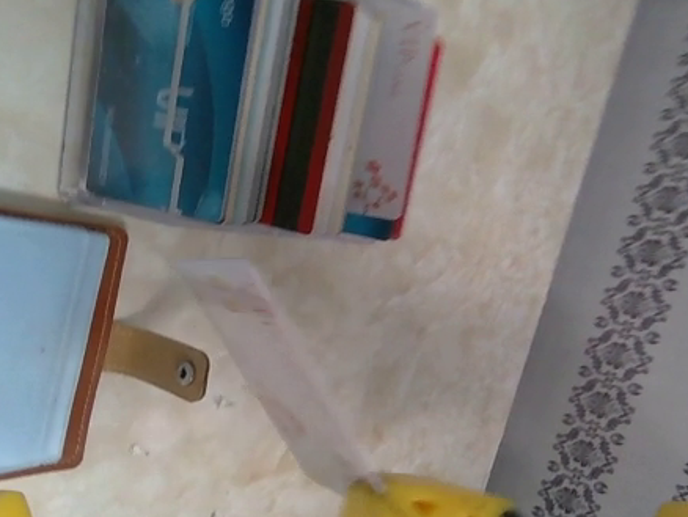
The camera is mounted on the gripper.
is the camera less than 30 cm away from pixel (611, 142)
No
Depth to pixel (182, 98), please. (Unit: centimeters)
Pixel (182, 98) sits 21.2 cm from the camera.
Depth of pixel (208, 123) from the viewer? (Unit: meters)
From the lens, pixel (208, 123) is about 0.212 m away.
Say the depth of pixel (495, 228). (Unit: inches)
The camera sees pixel (495, 228) at a depth of 20.6 in.
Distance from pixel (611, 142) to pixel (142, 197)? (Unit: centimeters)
The distance separating pixel (142, 197) and pixel (611, 142) is roughly 63.1 cm.
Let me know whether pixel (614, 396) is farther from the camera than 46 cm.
Yes
